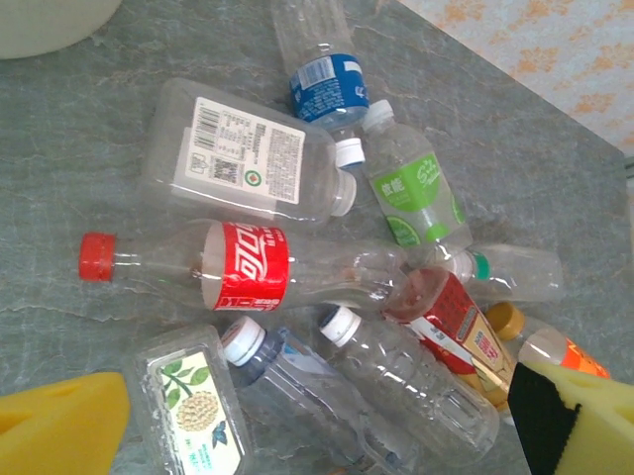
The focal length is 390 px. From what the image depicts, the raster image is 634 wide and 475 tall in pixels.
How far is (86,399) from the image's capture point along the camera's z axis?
76 mm

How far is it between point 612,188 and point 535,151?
0.212 meters

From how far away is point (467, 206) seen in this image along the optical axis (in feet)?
1.513

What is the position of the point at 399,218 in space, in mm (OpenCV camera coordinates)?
(82, -19, 367)

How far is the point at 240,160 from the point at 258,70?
0.413ft

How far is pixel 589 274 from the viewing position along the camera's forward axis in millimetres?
568

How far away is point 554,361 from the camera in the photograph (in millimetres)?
409

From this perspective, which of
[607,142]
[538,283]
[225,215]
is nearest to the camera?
[225,215]

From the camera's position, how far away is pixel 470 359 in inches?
13.08

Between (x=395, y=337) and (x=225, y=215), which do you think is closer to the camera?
(x=225, y=215)

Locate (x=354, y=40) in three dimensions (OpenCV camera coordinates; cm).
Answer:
(4.5, -21.5, 42.0)

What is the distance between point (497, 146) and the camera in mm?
513

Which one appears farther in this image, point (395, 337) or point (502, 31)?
point (502, 31)

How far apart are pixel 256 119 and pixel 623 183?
2.299ft

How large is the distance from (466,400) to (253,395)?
171 mm

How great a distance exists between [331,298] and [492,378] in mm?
167

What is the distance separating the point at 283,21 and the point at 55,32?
173mm

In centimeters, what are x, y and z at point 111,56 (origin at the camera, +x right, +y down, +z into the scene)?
(-15.3, -13.9, 29.4)

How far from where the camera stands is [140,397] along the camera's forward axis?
0.220 m

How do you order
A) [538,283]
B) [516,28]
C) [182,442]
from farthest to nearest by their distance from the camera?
[516,28] → [538,283] → [182,442]

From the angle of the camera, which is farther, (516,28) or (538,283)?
(516,28)

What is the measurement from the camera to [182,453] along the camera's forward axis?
0.218 m

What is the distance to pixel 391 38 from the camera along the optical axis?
0.450 metres
